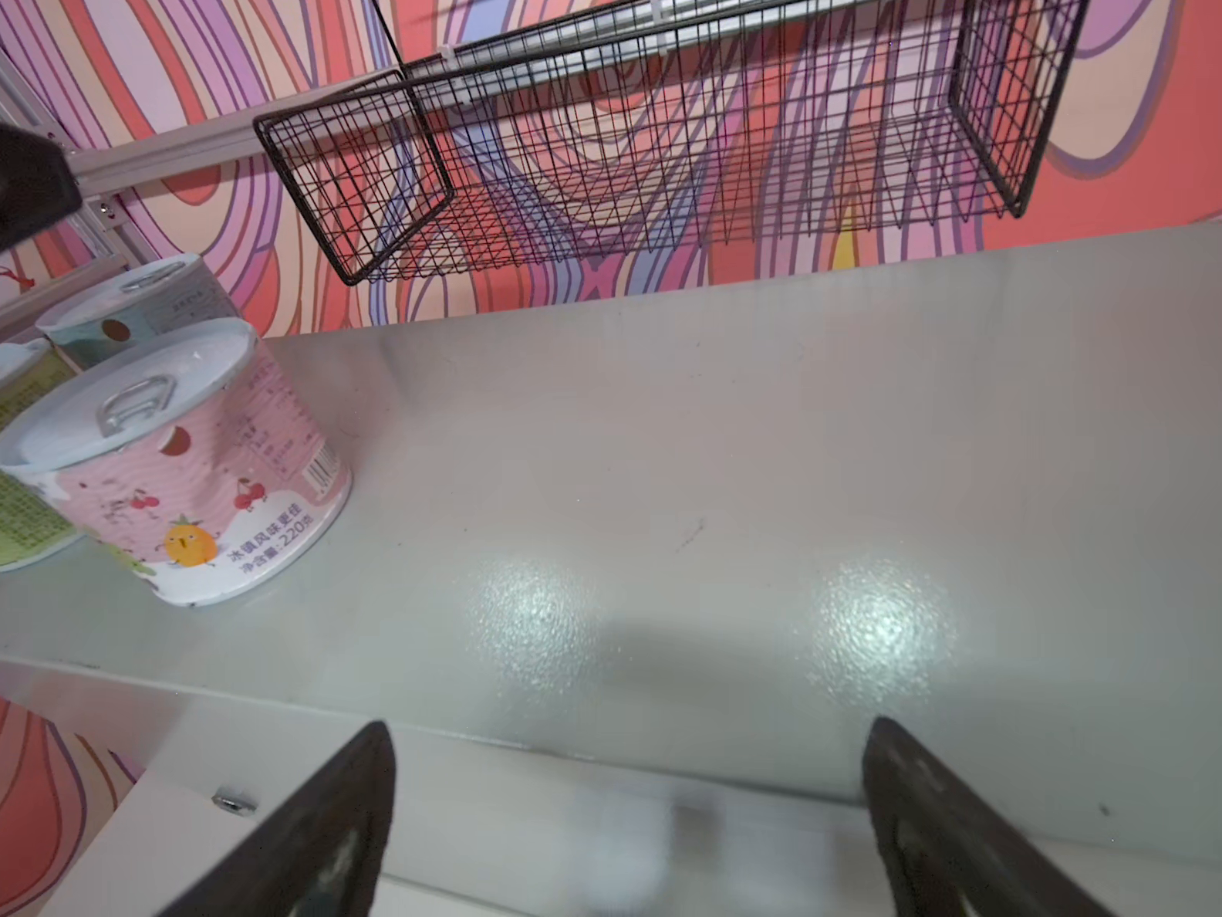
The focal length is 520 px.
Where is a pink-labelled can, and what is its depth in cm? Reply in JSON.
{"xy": [180, 451], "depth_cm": 15.2}
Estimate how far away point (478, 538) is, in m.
0.171
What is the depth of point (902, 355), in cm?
18.7
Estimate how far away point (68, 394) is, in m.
0.174
